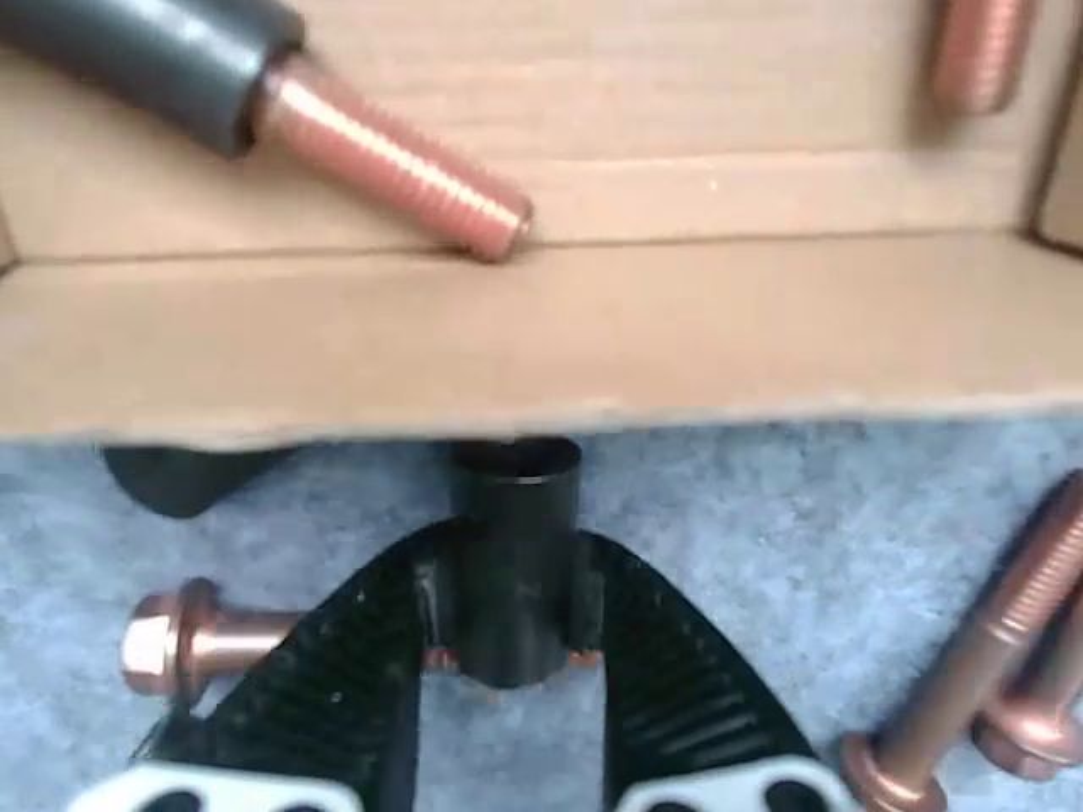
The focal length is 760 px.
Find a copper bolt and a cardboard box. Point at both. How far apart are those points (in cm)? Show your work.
Copper bolt: pixel (307, 110), depth ≈ 8.0 cm
Cardboard box: pixel (772, 241), depth ≈ 9.9 cm
Offset across the image ≈ 5.5 cm
Depth offset = 9.9 - 8.0 = 1.9 cm
Straight-line distance = sqrt(offset across the image^2 + depth offset^2) = sqrt(5.5^2 + 1.9^2) = 5.8 cm
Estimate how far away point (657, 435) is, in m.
0.115
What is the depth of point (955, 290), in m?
0.080
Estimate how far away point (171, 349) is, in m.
0.070
